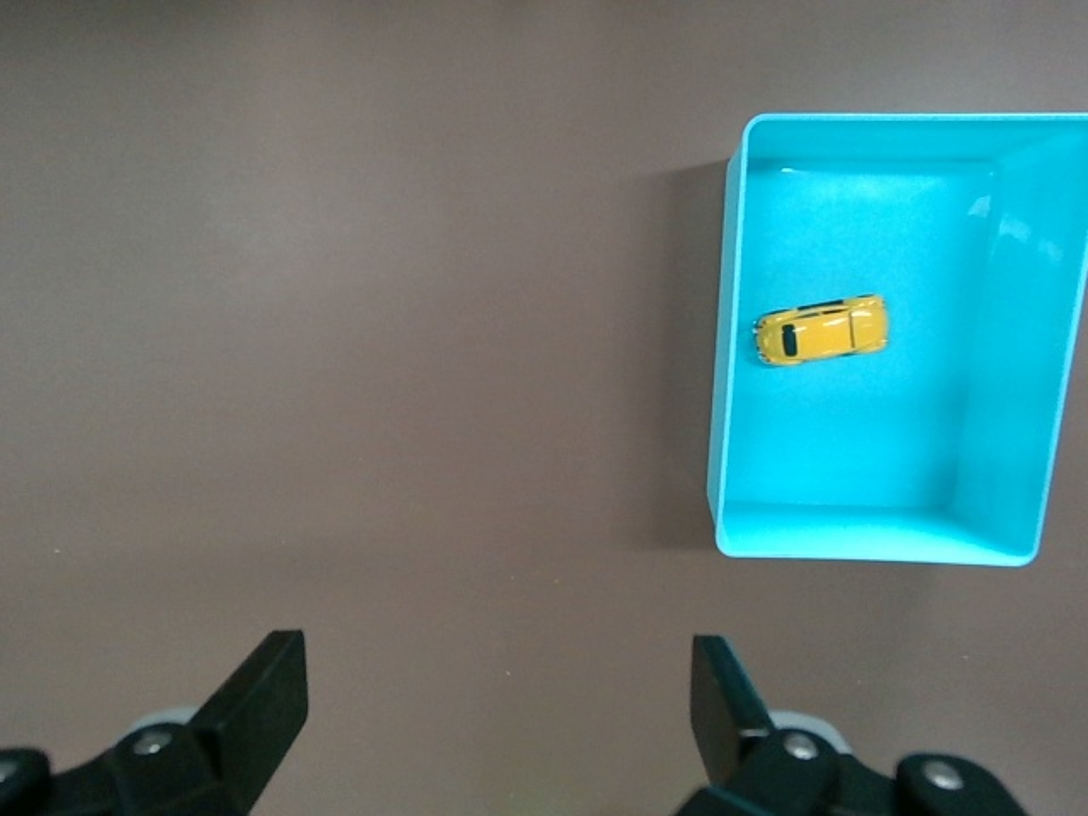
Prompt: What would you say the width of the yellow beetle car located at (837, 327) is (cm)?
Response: About 4.3 cm.

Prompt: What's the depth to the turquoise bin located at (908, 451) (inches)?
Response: I'd say 22.8 in.

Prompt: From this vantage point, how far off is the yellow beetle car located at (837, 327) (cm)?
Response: I'd estimate 53.1 cm.

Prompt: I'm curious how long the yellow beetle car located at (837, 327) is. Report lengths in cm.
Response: I make the yellow beetle car located at (837, 327) about 10.4 cm.

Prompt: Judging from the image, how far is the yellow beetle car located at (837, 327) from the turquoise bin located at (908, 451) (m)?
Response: 0.142 m

